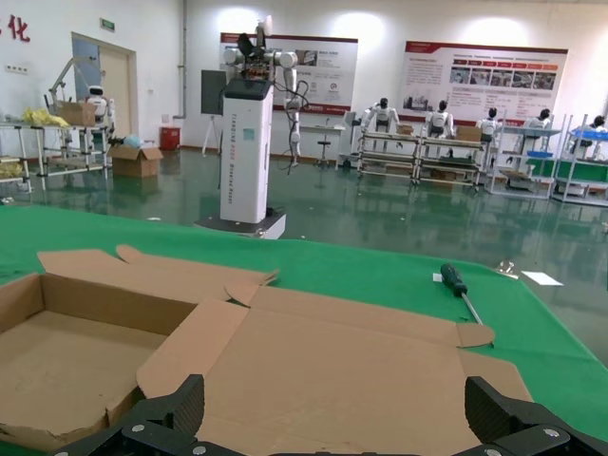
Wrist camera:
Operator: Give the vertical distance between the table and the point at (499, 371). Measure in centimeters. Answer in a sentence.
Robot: Its height is 6.5 cm.
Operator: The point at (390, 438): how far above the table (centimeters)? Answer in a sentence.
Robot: It's 5.7 cm up.
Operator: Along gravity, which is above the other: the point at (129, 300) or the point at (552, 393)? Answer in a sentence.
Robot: It's the point at (129, 300).
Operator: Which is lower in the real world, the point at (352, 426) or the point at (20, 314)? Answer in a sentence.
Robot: It's the point at (20, 314).
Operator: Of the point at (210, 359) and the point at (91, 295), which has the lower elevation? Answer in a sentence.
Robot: It's the point at (91, 295).
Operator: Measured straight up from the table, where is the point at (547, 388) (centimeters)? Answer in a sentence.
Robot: It's 0.0 cm up.
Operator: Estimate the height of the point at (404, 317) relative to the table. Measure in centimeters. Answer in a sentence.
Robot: Its height is 6.1 cm.
